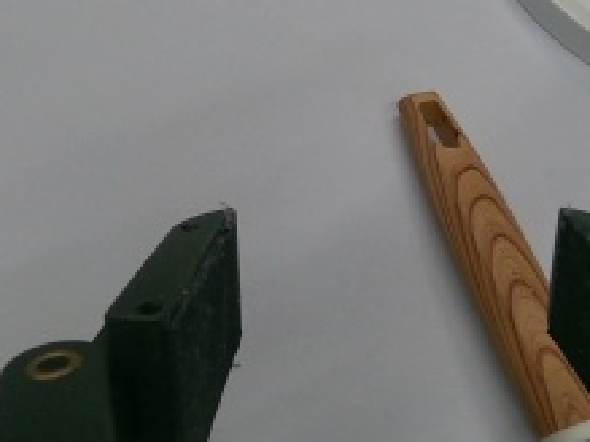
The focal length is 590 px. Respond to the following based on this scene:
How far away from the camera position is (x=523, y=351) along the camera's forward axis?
0.15m

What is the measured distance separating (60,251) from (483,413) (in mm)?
137

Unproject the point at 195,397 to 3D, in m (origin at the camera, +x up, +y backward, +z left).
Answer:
(-0.023, -0.078, 0.013)

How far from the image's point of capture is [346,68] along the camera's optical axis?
22.7cm

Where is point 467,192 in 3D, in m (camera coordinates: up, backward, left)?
(0.009, -0.180, -0.054)

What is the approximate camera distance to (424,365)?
16.9cm

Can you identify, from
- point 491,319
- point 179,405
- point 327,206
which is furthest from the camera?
point 327,206

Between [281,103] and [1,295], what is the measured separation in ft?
0.37

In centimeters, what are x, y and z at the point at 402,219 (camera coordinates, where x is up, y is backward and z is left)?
(0.0, -19.3, -3.6)

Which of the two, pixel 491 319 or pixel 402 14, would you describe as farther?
pixel 402 14

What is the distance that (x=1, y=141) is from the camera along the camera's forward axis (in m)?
0.21

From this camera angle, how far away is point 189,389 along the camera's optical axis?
0.08 metres

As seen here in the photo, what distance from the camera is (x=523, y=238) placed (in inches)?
6.84

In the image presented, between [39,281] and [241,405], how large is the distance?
0.07 metres

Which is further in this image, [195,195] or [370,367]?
[195,195]

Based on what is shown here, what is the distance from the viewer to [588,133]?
0.692 ft

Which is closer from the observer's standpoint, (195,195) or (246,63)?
(195,195)

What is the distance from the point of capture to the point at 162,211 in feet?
0.64

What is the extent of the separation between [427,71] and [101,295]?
0.14 meters

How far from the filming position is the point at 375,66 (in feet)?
0.75

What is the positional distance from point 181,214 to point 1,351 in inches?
2.57

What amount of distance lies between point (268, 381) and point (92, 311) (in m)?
0.06

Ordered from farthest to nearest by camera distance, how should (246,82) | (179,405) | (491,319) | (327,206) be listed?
(246,82), (327,206), (491,319), (179,405)
